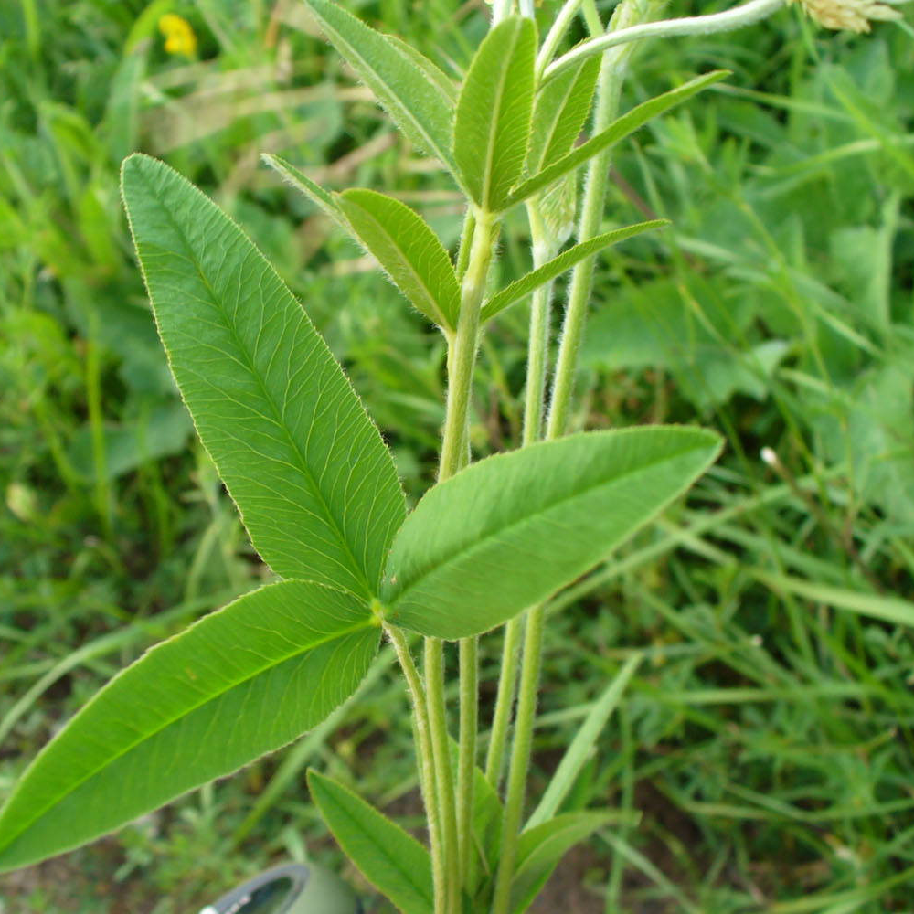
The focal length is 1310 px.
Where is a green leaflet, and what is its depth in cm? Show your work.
Location: (262, 389)
Opposite edges: (138, 155), (372, 594)
Span in the image = sqrt((372 - 138)**2 + (594 - 155)**2) = 497 px
Physical span ~ 6.3 cm
Depth = focal length * physical span / span in the image = 1310 * 6.3 / 497 = 16.6 cm
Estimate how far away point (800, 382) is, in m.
0.35
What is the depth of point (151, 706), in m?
0.15
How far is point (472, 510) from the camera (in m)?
0.15
